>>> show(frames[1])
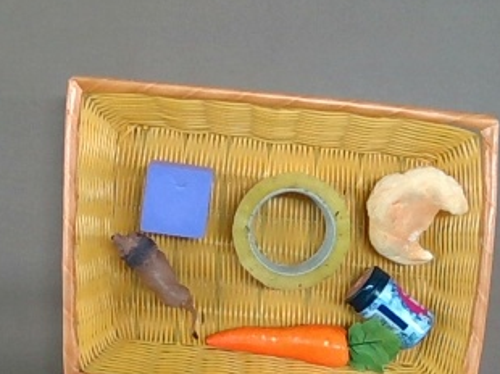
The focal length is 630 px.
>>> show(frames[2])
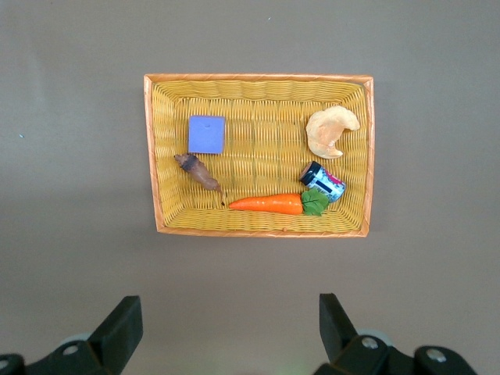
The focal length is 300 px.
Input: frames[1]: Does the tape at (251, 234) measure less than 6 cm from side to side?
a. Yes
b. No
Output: b. No
